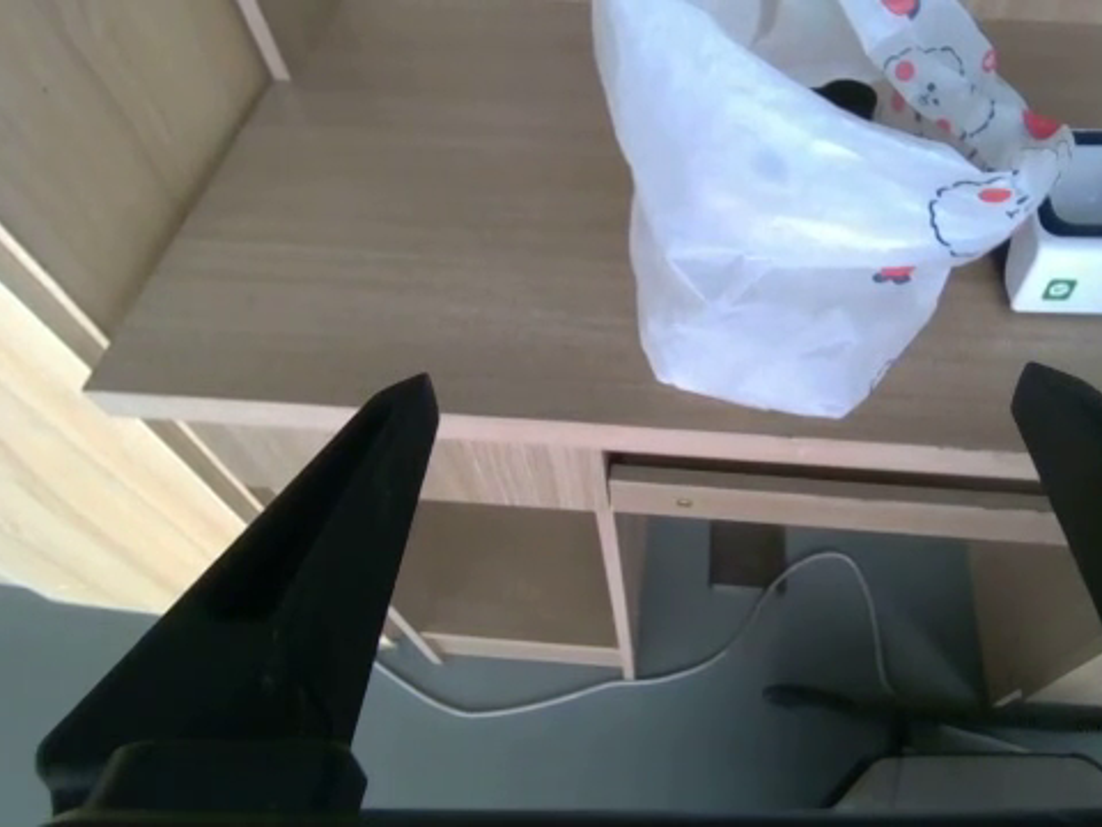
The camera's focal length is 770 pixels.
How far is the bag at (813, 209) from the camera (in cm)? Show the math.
True size ≈ 19.4 cm
Endpoints: (634, 209), (1036, 209)
Size in pixels = 1036 - 634 = 402 px
Depth = focal length · true size / size in pixels = 770 · 19.4 / 402 = 37.2 cm
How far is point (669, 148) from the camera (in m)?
0.354
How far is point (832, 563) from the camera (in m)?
1.159
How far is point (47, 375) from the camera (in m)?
0.540
